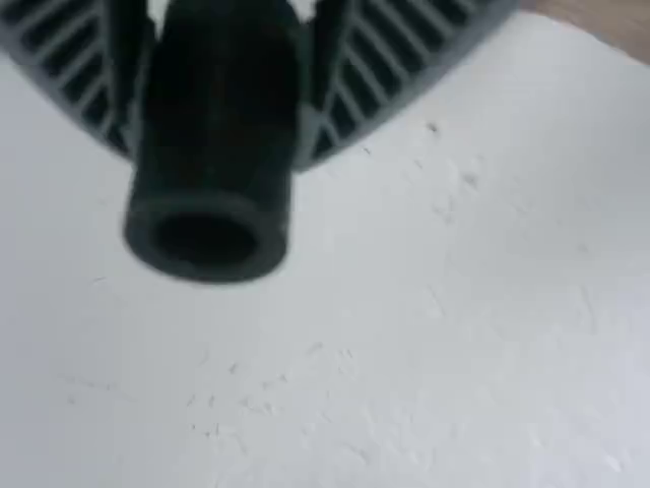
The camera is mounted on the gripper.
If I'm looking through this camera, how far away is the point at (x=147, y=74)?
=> 6.2 centimetres
